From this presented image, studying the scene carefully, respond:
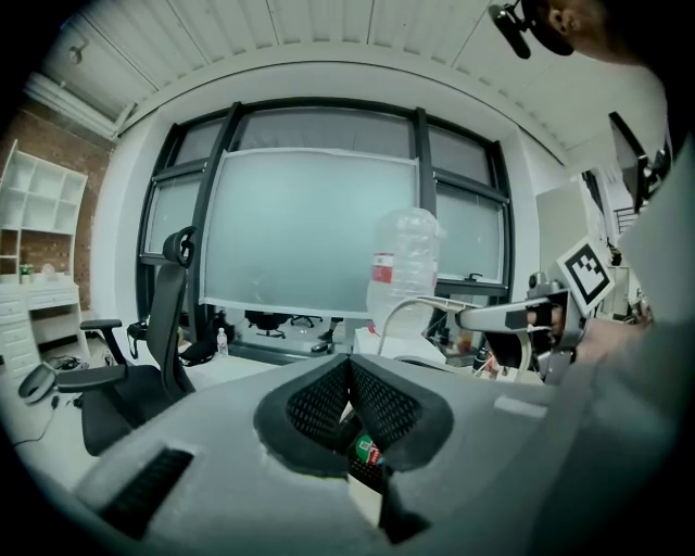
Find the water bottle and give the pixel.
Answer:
[404,266]

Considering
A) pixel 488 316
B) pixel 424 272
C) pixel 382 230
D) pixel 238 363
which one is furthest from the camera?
pixel 238 363

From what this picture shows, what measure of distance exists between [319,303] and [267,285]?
396 millimetres

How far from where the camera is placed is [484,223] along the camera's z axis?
42.52 inches

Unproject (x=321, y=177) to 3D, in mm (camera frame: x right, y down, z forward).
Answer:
(-183, -704, 1059)

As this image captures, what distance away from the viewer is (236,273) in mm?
1073

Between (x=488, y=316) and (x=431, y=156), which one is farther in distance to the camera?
(x=431, y=156)

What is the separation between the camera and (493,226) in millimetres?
1088

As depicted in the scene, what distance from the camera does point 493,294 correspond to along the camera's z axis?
107.0 cm

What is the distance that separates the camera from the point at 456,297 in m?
1.074

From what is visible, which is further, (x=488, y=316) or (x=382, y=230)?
(x=382, y=230)

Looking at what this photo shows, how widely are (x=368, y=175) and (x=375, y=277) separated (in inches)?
35.00

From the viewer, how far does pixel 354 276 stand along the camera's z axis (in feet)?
3.678

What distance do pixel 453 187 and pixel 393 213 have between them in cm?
94.1

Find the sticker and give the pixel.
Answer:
[367,447]

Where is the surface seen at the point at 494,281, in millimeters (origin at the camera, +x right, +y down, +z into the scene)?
(1247, 51, 1111)

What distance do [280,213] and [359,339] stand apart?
38.35 inches

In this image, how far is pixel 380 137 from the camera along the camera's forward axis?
3.516 ft

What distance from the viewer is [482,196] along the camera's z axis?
1.045 metres
